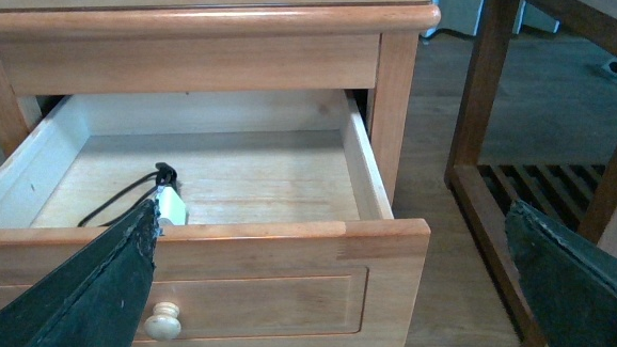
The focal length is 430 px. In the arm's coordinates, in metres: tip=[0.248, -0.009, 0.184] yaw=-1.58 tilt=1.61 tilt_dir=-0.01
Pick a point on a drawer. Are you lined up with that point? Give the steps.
Drawer: at (291, 259)
Where the gripper would land if lowered straight down: below the image
Offset right in the image ~ -0.011 m
Offset up in the image ~ 0.132 m
Image right, in the arm's axes = (cos(yaw), sin(yaw)) = (cos(-1.58), sin(-1.58)) = (-0.009, -1.000)
Image up, in the arm's axes = (-sin(yaw), cos(yaw)) = (1.000, -0.009)
Move = offset right * image right + offset up * image up = -0.011 * (-0.009, -1.000) + 0.132 * (1.000, -0.009) = (0.132, 0.010) m
New position = tip + move = (0.248, -0.009) + (0.132, 0.010) = (0.380, 0.001) m
Distance to move = sqrt(0.132**2 + 0.010**2) = 0.132 m
Lined up (within 0.02 m)? 0.132 >= 0.02, so no
